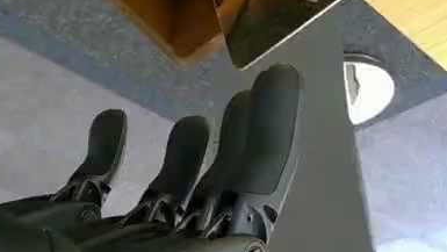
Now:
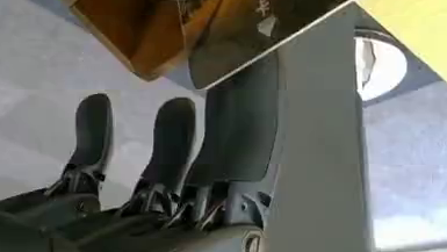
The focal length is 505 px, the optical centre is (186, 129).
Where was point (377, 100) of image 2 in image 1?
[368, 123]
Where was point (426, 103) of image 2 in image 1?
[416, 124]
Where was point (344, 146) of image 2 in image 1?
[343, 165]
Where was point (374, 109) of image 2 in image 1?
[365, 133]
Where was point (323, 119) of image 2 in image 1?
[319, 138]
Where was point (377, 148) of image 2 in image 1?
[371, 172]
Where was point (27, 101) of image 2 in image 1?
[15, 145]
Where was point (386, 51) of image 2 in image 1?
[370, 75]
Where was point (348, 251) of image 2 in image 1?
out of view
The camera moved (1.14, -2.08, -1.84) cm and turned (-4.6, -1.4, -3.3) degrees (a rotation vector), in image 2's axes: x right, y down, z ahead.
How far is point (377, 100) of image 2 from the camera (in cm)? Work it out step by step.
Same point in image 1: (368, 123)
Lens distortion: small
Corrected for the turn = (368, 123) rotated by (4.6, 1.4, 3.3) degrees = (384, 93)
Shift in x = 384 - 377 = 7 px, too small to triangulate
Depth ~ 168.7 cm
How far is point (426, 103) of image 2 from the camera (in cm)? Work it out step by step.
Same point in image 1: (416, 124)
Lens distortion: small
Corrected for the turn = (416, 124) rotated by (4.6, 1.4, 3.3) degrees = (433, 97)
Shift in x = 433 - 426 = 7 px, too small to triangulate
Depth ~ 167.9 cm
